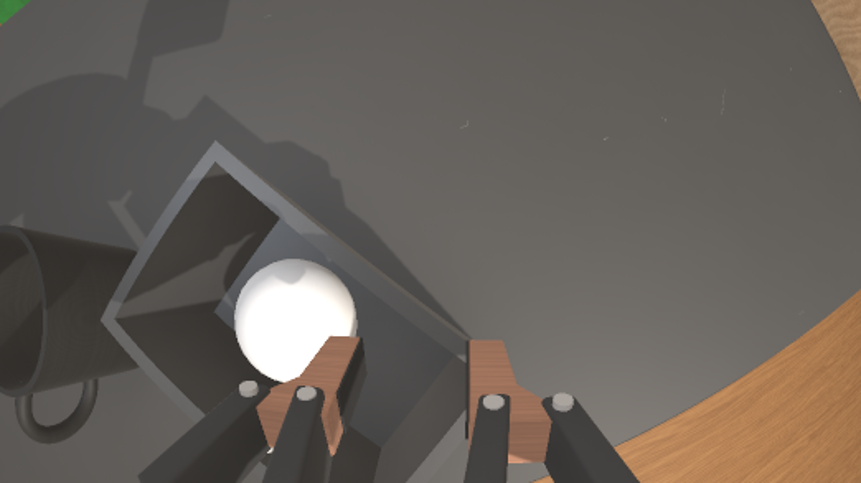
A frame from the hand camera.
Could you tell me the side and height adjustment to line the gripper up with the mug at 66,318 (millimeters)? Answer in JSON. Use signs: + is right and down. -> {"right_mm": -150, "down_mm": -2}
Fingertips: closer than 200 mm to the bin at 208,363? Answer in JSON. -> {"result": true}
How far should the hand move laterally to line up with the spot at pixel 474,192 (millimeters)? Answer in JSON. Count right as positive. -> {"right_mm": 19}
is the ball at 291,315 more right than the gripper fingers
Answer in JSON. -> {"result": false}
